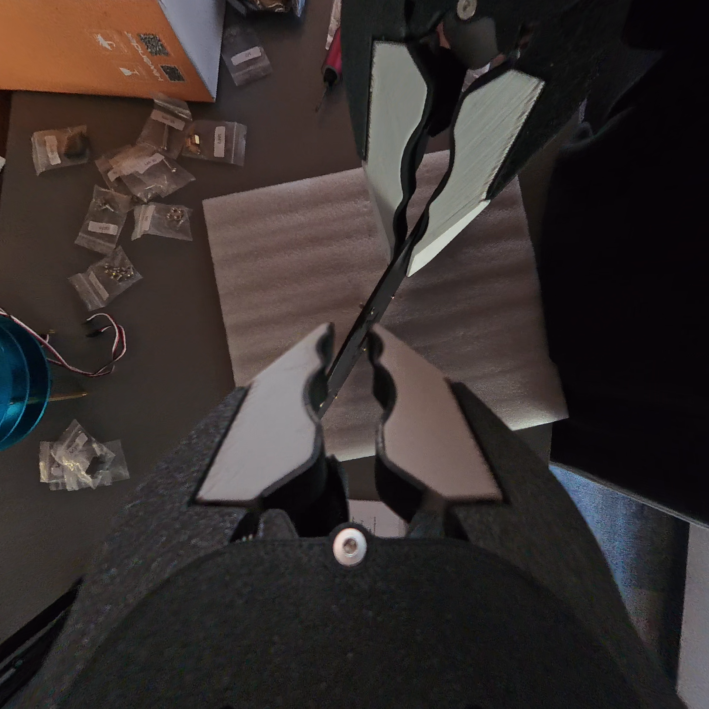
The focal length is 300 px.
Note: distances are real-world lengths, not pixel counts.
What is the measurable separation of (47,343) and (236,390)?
1.051ft

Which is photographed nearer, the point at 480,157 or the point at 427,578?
the point at 427,578

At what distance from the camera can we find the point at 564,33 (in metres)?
0.09

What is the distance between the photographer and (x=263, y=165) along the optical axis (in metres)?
0.30

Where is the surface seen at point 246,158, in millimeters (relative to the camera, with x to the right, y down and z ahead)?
(-109, -199, 301)

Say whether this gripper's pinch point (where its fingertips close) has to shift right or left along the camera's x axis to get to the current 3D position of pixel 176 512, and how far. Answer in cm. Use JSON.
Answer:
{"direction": "left", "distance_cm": 3.6}

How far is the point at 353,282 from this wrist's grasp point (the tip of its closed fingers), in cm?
15.2

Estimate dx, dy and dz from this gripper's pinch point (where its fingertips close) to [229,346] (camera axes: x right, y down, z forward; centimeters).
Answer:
(-12.4, 0.7, 14.4)

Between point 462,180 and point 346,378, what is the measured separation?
0.651 feet

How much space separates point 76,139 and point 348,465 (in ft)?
1.40

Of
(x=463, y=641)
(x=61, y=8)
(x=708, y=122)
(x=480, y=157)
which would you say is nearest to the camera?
(x=463, y=641)

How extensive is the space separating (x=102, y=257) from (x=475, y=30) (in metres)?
0.36

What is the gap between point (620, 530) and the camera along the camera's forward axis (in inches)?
52.27

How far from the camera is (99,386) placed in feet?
0.98

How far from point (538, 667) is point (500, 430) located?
0.156ft

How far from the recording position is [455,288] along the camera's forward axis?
0.29m

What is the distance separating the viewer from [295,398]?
0.292 feet

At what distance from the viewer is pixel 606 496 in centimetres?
133.3

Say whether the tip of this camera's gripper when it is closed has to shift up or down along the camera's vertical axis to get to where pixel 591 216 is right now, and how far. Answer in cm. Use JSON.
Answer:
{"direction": "up", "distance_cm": 9.3}

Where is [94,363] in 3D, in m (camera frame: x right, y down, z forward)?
(-0.263, 0.009, 0.301)

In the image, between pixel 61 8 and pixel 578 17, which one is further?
pixel 61 8

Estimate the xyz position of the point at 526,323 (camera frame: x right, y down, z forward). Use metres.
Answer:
(0.166, -0.030, 0.287)

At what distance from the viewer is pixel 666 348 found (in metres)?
0.19

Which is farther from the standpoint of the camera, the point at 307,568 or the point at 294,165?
the point at 294,165

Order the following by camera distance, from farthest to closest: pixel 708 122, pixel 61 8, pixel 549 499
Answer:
pixel 61 8
pixel 708 122
pixel 549 499

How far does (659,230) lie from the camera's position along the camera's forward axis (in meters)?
0.18

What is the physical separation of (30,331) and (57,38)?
250 millimetres
